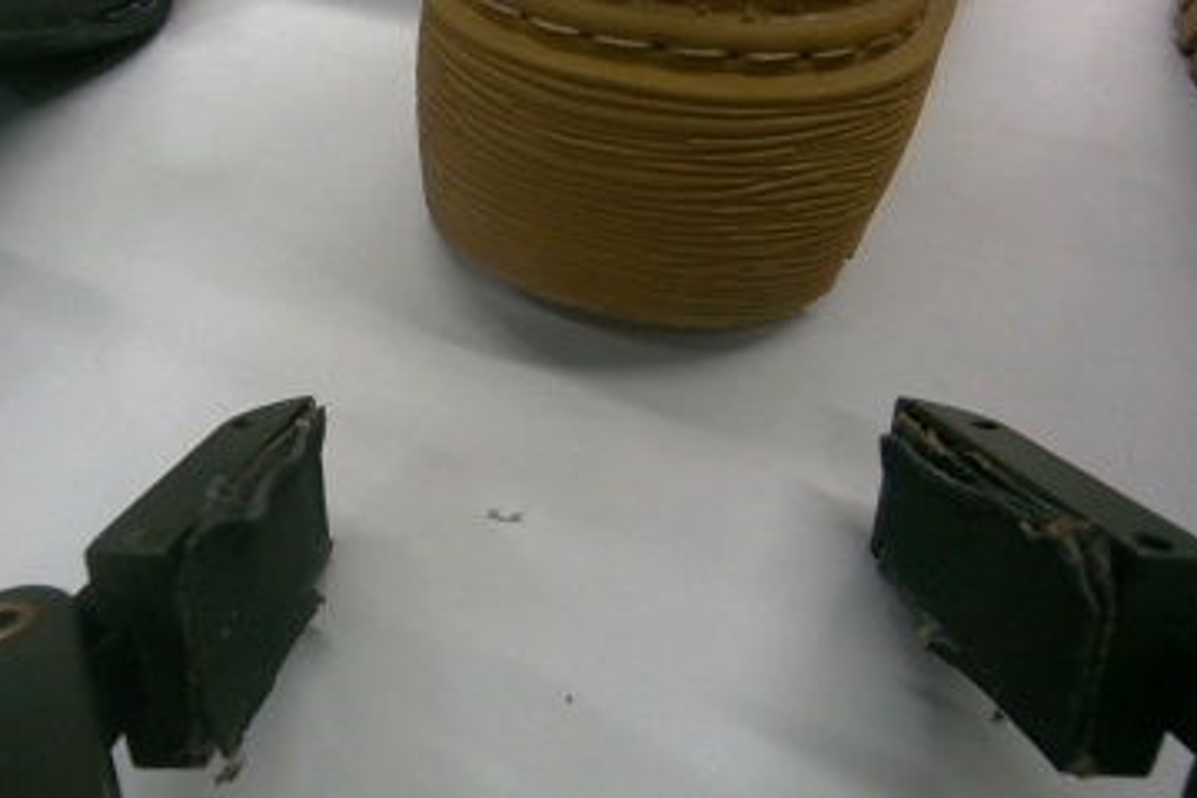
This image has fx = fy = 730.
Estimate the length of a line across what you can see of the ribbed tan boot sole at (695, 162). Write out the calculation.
Actual size ≈ 7.4 cm
Endpoints: (423, 162), (896, 162)
Size in pixels = 896 - 423 = 473 px
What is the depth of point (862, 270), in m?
0.14
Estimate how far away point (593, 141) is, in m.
0.10
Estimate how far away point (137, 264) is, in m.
0.14
